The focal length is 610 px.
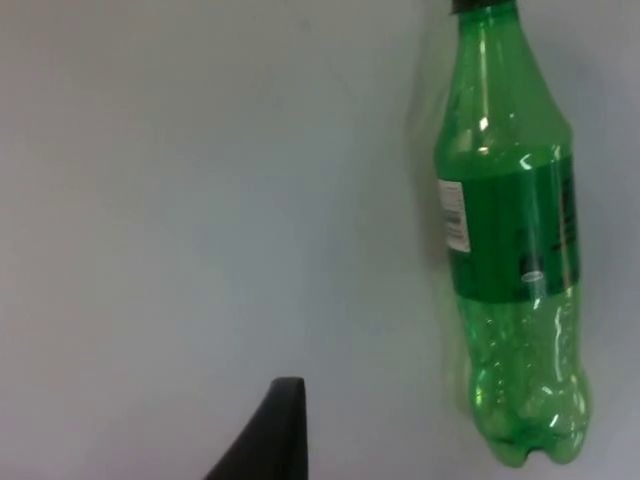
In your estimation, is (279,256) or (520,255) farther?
(279,256)

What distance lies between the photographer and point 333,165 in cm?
29.1

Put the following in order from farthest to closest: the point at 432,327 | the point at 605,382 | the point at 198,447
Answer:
the point at 605,382 → the point at 432,327 → the point at 198,447

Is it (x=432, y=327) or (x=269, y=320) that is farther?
(x=432, y=327)

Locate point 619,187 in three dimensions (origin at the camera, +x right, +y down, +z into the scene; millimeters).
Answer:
(170, -37, 356)

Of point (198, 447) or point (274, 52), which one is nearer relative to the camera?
point (274, 52)

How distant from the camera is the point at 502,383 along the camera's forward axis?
0.30 metres

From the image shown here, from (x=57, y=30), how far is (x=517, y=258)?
20.9 cm

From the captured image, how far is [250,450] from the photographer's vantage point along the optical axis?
88mm

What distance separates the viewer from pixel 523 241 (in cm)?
26.5

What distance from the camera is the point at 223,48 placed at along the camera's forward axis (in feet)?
0.86

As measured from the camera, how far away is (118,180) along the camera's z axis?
25.8 cm

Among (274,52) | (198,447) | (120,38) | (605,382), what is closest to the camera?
(120,38)

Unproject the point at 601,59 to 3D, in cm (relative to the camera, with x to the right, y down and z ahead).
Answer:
(14.9, -10.3, 33.3)

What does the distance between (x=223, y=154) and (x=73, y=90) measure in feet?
0.21

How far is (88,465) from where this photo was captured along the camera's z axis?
278 mm

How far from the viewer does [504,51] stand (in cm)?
26.7

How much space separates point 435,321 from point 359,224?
0.07m

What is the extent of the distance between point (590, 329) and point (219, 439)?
0.23 meters

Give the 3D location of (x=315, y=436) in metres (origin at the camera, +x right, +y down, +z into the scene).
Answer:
(-0.004, 0.096, 0.318)

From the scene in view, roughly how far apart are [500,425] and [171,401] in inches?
6.36

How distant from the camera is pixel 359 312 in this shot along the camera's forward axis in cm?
31.2

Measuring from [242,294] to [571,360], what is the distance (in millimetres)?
162
